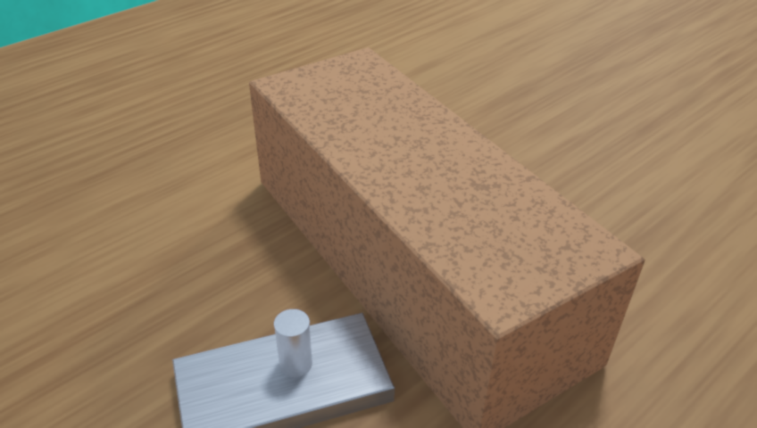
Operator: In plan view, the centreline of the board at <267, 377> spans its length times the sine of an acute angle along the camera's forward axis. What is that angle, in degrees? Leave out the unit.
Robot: 19
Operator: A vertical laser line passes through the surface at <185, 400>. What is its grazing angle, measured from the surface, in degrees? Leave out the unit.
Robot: 90
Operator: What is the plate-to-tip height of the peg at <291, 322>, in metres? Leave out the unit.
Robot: 0.022
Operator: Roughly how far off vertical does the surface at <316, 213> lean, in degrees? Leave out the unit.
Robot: 0
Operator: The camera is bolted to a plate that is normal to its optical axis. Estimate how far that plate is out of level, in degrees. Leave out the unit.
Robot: 49
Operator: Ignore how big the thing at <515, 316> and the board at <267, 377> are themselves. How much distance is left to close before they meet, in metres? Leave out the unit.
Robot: 0.005
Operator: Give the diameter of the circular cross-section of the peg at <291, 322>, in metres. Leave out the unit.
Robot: 0.011
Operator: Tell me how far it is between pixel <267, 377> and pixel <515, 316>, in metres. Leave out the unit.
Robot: 0.091
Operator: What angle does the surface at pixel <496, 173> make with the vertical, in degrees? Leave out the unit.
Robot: 90
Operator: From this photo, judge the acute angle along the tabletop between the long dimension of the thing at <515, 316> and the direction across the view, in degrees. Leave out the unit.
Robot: 57
